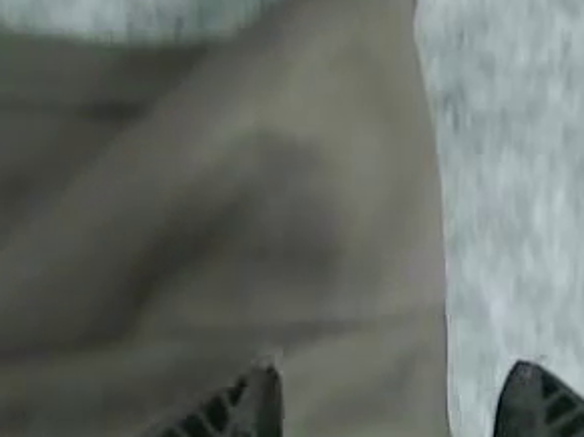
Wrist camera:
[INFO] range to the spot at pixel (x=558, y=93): 7 in
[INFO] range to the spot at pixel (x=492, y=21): 8 in
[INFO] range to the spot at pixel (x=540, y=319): 7 in
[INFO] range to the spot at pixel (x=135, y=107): 8 in
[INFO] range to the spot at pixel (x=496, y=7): 8 in
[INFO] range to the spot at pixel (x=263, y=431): 5 in
